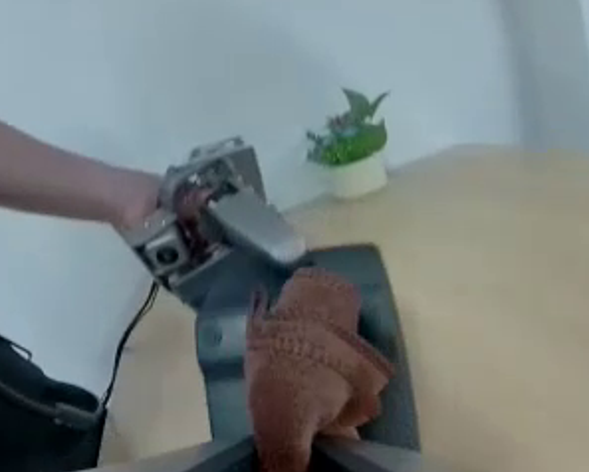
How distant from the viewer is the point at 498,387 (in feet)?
0.500

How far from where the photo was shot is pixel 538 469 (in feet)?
0.317

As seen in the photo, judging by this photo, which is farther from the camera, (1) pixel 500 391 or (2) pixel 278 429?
(1) pixel 500 391

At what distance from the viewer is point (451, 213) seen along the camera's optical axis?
42.7cm

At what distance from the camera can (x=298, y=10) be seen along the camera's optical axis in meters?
0.653

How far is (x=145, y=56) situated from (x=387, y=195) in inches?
23.02

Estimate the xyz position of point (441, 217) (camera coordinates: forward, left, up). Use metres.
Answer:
(0.424, -0.218, 0.032)

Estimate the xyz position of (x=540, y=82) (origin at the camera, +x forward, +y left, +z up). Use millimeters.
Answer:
(937, -948, 633)

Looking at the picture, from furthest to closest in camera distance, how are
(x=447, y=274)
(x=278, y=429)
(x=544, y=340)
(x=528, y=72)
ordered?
(x=528, y=72)
(x=447, y=274)
(x=544, y=340)
(x=278, y=429)

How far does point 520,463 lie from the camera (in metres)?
0.104

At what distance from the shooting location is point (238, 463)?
0.241 ft

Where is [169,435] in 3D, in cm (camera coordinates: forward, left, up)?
(22.4, 11.5, -17.8)

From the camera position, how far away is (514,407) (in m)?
0.135

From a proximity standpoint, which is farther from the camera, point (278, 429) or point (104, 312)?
point (104, 312)

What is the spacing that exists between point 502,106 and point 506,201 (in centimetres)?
80.3

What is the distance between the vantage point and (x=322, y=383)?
0.306 feet

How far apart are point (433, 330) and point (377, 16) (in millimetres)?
844

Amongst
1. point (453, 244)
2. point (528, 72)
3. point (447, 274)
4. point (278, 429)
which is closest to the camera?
point (278, 429)

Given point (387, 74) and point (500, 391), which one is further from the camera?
point (387, 74)

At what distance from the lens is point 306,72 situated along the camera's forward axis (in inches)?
27.18

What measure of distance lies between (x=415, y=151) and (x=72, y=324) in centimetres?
97.4

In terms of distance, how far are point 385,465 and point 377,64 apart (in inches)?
34.61

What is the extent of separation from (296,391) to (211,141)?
64.4 cm
